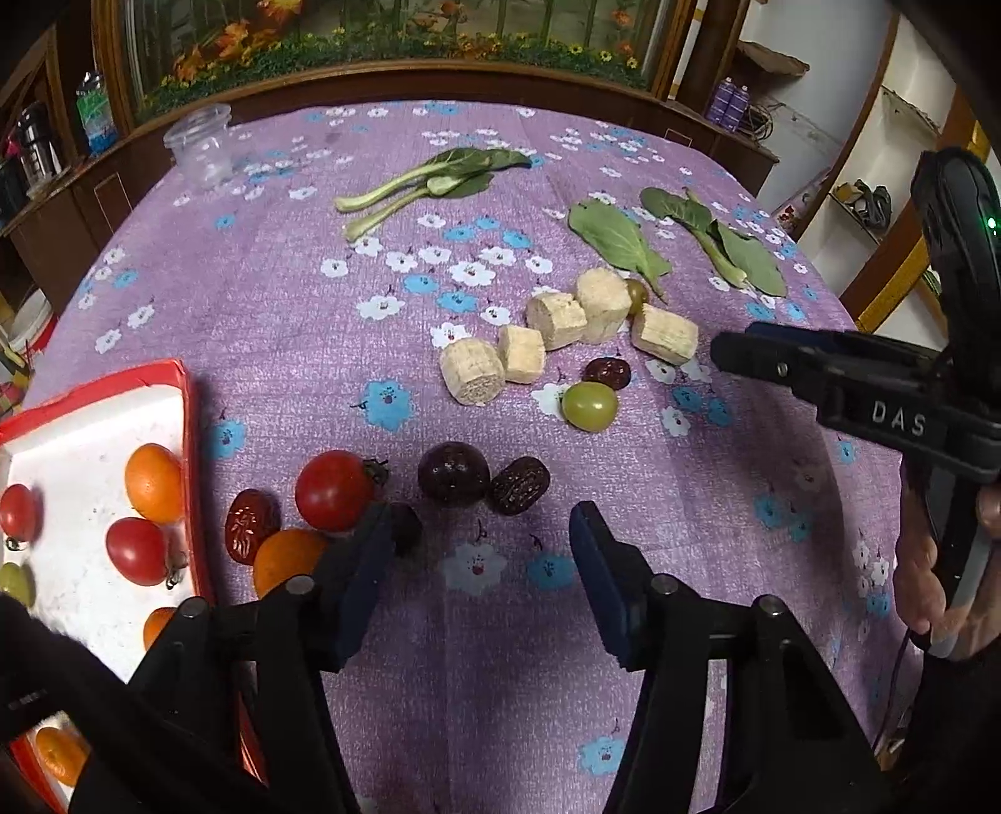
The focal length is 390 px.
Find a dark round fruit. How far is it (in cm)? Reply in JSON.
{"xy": [453, 473], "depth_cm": 14.5}
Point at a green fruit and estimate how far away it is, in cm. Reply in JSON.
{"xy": [589, 405], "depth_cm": 17.3}
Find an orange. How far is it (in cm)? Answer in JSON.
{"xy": [289, 552], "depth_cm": 11.4}
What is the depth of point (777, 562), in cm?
15.6
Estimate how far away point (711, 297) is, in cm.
26.3
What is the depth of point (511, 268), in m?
0.240
